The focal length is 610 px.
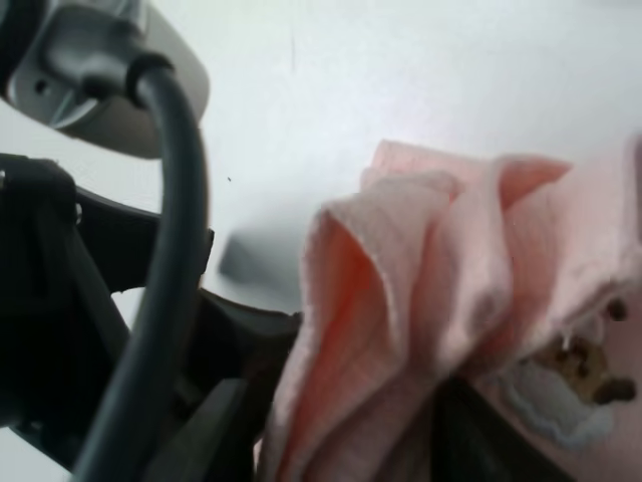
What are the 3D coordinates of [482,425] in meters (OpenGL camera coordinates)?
(0.025, -0.028, -0.096)

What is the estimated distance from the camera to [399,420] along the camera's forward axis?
3.92 inches

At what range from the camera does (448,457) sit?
0.104 metres

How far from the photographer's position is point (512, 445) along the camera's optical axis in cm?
9.1

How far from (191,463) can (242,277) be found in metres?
0.175

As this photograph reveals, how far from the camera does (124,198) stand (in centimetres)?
32.5

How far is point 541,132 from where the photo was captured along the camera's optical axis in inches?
6.92

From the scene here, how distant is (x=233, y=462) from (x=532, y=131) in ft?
0.420

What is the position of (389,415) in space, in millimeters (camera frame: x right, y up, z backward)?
(11, -28, -99)

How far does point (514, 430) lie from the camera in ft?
0.313

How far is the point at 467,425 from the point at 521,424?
29 millimetres

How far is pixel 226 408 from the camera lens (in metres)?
0.102

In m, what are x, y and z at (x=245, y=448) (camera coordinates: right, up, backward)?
(-0.014, -0.036, -0.107)

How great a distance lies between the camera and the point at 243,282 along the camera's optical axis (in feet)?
0.854

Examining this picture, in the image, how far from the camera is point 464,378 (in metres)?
0.111
